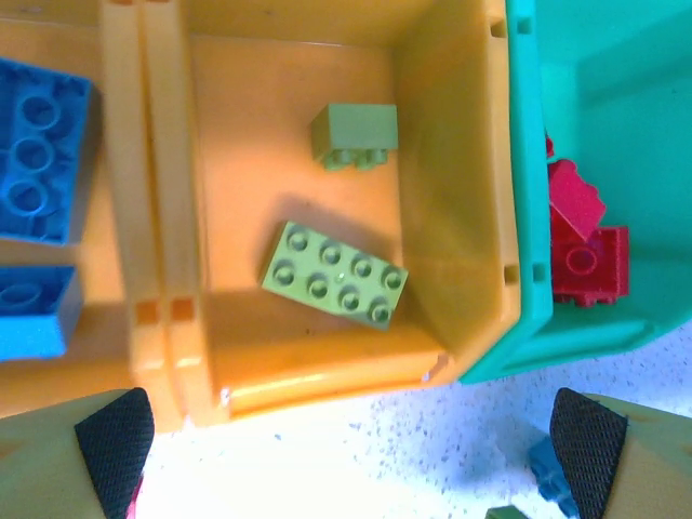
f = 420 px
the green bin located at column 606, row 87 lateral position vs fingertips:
right: 14.4 centimetres
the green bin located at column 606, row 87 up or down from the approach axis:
up
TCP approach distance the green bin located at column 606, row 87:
19.2 centimetres
